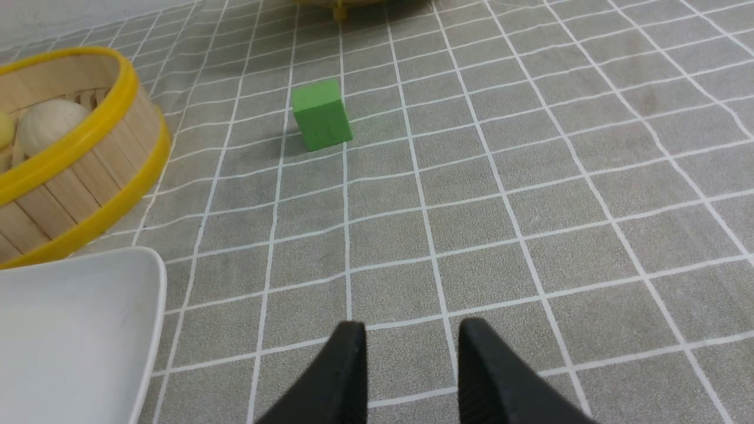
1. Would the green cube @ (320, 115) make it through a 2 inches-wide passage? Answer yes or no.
Yes.
